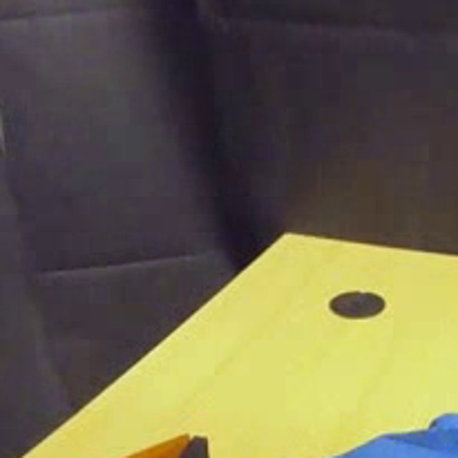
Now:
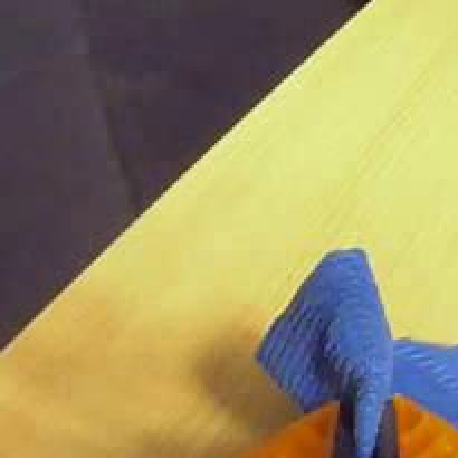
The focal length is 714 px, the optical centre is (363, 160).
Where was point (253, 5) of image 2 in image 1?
[159, 283]
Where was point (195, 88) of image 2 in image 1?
[123, 345]
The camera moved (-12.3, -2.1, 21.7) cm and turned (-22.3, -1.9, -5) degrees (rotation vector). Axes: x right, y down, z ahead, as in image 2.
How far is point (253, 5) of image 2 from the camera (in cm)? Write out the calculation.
Match in image 1: (159, 283)
Lens distortion: too large to triangulate
Estimated depth ≈ 65.1 cm
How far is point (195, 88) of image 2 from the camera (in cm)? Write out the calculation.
Match in image 1: (123, 345)
Lens distortion: too large to triangulate
Estimated depth ≈ 70.6 cm
